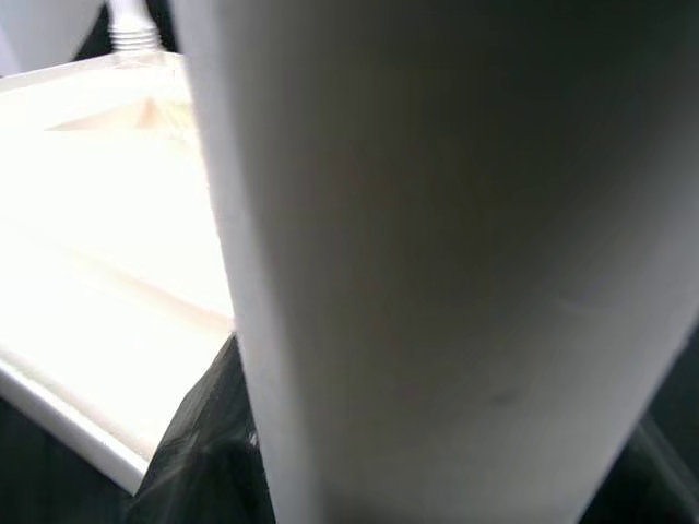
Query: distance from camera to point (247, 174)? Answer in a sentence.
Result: In camera coordinates, point (247, 174) has a depth of 51 mm.
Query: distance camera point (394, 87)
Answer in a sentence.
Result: From the viewpoint of this photo, point (394, 87) is 42 mm away.
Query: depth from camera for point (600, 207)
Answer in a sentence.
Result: Relative to the camera, point (600, 207) sits at a depth of 46 mm.
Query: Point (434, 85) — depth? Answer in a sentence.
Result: From where the picture was taken, point (434, 85) is about 41 mm away.
